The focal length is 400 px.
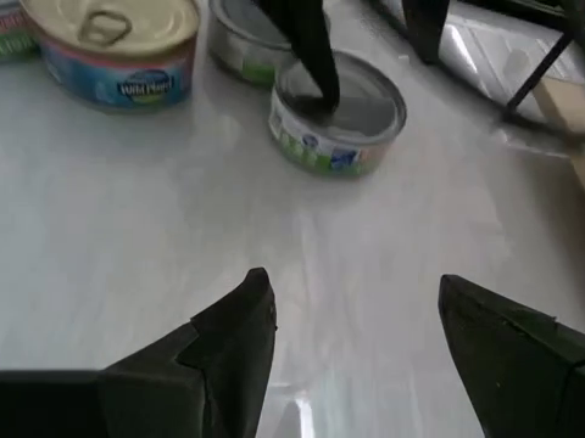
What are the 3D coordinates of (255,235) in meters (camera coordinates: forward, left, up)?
(0.212, 0.019, -0.009)

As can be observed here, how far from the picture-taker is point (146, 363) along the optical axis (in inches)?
2.45

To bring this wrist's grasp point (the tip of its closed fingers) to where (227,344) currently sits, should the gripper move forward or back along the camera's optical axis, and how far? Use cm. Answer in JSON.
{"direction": "back", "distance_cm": 3.9}

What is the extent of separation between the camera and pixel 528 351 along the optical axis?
0.064 meters

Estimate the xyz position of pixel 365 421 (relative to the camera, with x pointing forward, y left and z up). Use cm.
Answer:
(17.0, -3.2, -8.9)

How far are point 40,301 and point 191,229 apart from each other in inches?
2.72

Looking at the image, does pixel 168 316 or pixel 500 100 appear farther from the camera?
pixel 500 100

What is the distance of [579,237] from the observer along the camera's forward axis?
27.5 cm

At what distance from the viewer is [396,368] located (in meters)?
0.188

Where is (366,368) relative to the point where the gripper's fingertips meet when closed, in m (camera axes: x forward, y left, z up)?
(0.077, -0.015, -0.051)

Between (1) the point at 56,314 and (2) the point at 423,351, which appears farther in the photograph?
(2) the point at 423,351

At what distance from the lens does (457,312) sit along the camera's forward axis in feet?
0.299

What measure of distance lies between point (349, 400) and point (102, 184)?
0.159 metres

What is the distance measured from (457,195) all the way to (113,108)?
0.224 m

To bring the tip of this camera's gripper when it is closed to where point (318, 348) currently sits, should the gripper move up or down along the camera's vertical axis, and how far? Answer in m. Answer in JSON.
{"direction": "down", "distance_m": 0.041}

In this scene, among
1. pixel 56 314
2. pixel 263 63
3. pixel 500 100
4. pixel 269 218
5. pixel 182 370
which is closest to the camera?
pixel 182 370

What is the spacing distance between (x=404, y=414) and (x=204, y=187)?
0.152 meters

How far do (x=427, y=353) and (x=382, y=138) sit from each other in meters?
0.122

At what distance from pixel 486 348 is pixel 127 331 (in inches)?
5.67

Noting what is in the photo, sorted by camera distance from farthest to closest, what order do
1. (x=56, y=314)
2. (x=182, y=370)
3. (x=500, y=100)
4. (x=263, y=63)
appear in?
1. (x=500, y=100)
2. (x=263, y=63)
3. (x=56, y=314)
4. (x=182, y=370)

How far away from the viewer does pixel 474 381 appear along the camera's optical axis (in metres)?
0.084

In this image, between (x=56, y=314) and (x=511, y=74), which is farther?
(x=511, y=74)

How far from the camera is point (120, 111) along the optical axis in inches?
9.32

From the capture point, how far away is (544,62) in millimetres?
296

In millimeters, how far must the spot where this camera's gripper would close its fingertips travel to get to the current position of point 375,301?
104

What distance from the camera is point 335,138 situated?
222 millimetres

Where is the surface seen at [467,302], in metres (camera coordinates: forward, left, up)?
(0.086, -0.039, -0.019)
